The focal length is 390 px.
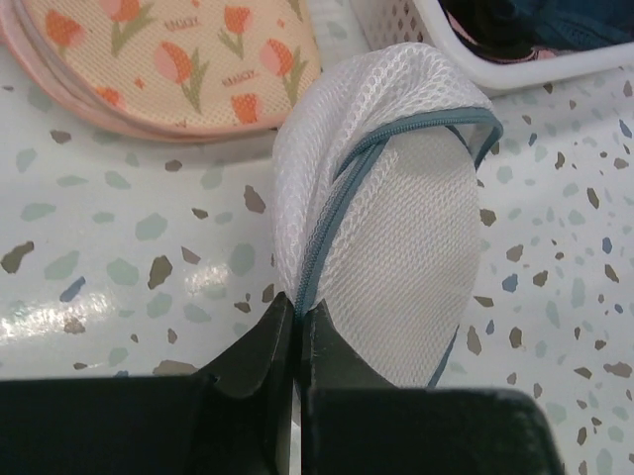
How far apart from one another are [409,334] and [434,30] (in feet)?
0.520

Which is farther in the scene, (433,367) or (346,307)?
(433,367)

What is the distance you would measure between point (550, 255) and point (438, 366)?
0.177 metres

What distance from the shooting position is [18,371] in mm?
198

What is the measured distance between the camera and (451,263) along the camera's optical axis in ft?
0.669

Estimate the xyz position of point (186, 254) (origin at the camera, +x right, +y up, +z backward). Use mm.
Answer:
(-84, -9, -236)

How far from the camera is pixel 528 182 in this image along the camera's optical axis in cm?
33.6

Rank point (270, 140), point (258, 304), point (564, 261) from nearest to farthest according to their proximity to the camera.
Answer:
point (258, 304), point (270, 140), point (564, 261)

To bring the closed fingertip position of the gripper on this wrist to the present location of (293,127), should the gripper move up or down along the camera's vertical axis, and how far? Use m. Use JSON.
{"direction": "up", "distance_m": 0.068}

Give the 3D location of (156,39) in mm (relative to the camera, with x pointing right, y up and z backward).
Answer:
(-101, 121, -230)

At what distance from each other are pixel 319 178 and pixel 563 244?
287 millimetres

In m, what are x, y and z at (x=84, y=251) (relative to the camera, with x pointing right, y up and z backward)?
(-0.137, -0.006, -0.220)

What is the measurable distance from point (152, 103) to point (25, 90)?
0.281ft

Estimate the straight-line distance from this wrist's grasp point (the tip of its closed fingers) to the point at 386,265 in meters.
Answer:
0.049

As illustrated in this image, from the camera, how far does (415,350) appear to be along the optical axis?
202 mm

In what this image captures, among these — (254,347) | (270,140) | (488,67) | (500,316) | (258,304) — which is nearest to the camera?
(254,347)

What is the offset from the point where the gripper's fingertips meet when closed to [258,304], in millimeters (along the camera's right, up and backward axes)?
(-33, -16, -94)

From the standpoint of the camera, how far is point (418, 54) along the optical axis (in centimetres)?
14.5

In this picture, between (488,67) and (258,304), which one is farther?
(258,304)

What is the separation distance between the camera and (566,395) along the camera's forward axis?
297 mm

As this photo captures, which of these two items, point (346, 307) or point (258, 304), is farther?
point (258, 304)

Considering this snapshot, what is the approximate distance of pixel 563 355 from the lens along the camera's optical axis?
305mm

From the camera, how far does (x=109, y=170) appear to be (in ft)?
0.767

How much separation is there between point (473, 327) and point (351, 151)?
8.01 inches

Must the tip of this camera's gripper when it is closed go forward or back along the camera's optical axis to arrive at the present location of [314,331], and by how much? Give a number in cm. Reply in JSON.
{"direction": "back", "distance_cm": 4.5}

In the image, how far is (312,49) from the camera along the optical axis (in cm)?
26.0

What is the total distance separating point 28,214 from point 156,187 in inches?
2.72
